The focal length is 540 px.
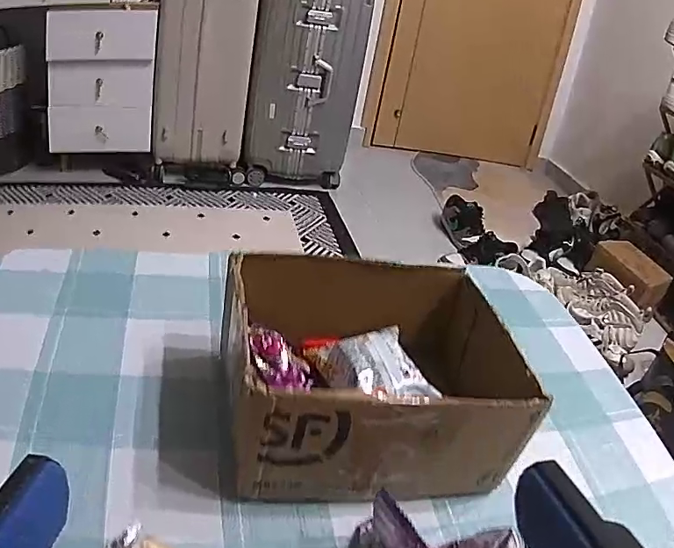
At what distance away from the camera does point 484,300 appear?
0.476m

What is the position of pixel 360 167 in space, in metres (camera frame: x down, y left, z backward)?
(-0.468, -0.105, -2.343)

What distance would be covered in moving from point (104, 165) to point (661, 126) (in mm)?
2422

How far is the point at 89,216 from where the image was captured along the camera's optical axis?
5.305ft

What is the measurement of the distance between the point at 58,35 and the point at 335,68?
3.222 ft

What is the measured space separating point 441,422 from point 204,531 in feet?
0.631

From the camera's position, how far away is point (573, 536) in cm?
8.2

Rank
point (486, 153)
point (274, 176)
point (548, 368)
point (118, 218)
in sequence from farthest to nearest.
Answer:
1. point (486, 153)
2. point (274, 176)
3. point (118, 218)
4. point (548, 368)

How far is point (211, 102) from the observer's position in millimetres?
1791

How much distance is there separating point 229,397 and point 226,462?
5.6cm

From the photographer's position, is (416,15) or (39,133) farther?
(416,15)

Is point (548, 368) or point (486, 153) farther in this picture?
point (486, 153)

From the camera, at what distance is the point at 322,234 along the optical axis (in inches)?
67.59

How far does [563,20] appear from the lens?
8.287 feet

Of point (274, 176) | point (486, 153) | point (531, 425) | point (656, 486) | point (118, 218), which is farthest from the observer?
point (486, 153)

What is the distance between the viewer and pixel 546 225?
6.968 feet

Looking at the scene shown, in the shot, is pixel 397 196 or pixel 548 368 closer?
pixel 548 368

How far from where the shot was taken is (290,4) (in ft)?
5.385

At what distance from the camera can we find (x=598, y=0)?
245.3 cm

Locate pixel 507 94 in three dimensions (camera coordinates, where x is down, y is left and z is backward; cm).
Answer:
(-97.5, -93.4, -272.2)

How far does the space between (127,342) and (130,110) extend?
4.981 ft

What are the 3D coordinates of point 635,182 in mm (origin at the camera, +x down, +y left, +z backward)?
(-455, -1445, -2297)

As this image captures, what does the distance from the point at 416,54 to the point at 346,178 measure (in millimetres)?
814
